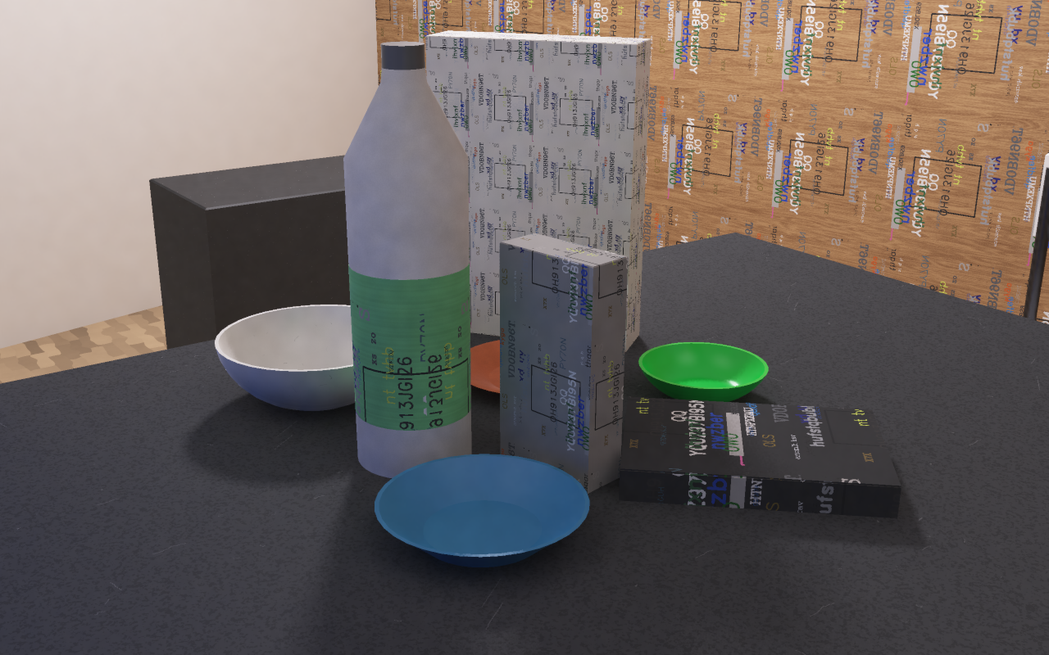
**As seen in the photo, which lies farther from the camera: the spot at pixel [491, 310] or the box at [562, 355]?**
The spot at pixel [491, 310]

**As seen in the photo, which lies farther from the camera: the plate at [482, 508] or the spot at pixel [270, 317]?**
The spot at pixel [270, 317]

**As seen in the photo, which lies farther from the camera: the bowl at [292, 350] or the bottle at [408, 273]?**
The bowl

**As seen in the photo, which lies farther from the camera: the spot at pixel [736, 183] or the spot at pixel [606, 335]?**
The spot at pixel [736, 183]

